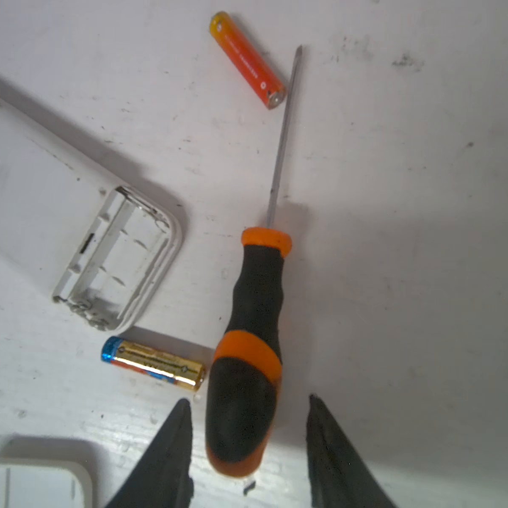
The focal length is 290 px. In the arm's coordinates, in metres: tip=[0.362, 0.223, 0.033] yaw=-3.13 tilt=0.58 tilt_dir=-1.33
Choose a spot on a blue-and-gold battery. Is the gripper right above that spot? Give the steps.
Blue-and-gold battery: pixel (168, 367)
Spot straight below the gripper: (247, 412)
Offset right in the picture: about -0.033 m
Offset up in the picture: about 0.008 m
Picture right, in the arm's axes = (cos(yaw), sin(yaw)) = (cos(-3.13), sin(-3.13)) = (-1.000, -0.012)
Picture up, in the arm's axes = (-sin(yaw), cos(yaw)) = (0.012, -1.000)
Move = offset right * picture right + offset up * picture up = -0.033 * (-1.000, -0.012) + 0.008 * (0.012, -1.000) = (0.033, -0.008) m
Goal = tip + move = (0.362, 0.223) + (0.033, -0.008) = (0.395, 0.215) m
Length of the move = sqrt(0.033^2 + (-0.008)^2) = 0.034 m
Lined up (within 0.02 m)? 0.034 >= 0.02, so no
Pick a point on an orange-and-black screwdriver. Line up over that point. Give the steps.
Orange-and-black screwdriver: pixel (247, 365)
Spot straight below the gripper: (247, 412)
Offset right in the picture: about 0.000 m
Offset up in the picture: about 0.014 m
Picture right, in the arm's axes = (cos(yaw), sin(yaw)) = (cos(-3.13), sin(-3.13)) = (-1.000, -0.012)
Picture up, in the arm's axes = (-sin(yaw), cos(yaw)) = (0.012, -1.000)
Move = offset right * picture right + offset up * picture up = 0.000 * (-1.000, -0.012) + 0.014 * (0.012, -1.000) = (0.000, -0.014) m
Goal = tip + move = (0.362, 0.223) + (0.000, -0.014) = (0.362, 0.209) m
Length of the move = sqrt(0.000^2 + (-0.014)^2) = 0.014 m
Lined up before the move (within 0.02 m)? 0.014 < 0.02, so yes
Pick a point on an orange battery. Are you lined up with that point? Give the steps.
Orange battery: pixel (224, 30)
Spot straight below the gripper: (247, 412)
Offset right in the picture: about -0.010 m
Offset up in the picture: about 0.136 m
Picture right, in the arm's axes = (cos(yaw), sin(yaw)) = (cos(-3.13), sin(-3.13)) = (-1.000, -0.012)
Picture up, in the arm's axes = (-sin(yaw), cos(yaw)) = (0.012, -1.000)
Move = offset right * picture right + offset up * picture up = -0.010 * (-1.000, -0.012) + 0.136 * (0.012, -1.000) = (0.012, -0.136) m
Goal = tip + move = (0.362, 0.223) + (0.012, -0.136) = (0.374, 0.087) m
Length of the move = sqrt(0.012^2 + (-0.136)^2) = 0.137 m
Lined up (within 0.02 m)? 0.137 >= 0.02, so no
